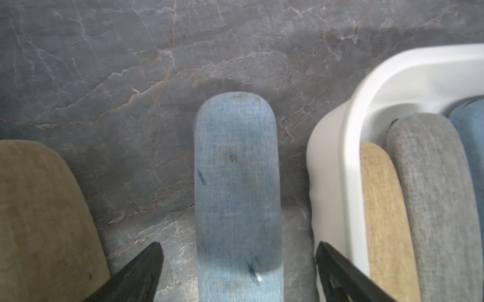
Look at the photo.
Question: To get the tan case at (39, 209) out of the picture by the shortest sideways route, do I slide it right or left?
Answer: left

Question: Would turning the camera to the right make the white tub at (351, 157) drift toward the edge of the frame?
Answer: no

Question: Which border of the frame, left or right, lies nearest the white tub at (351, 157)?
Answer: right

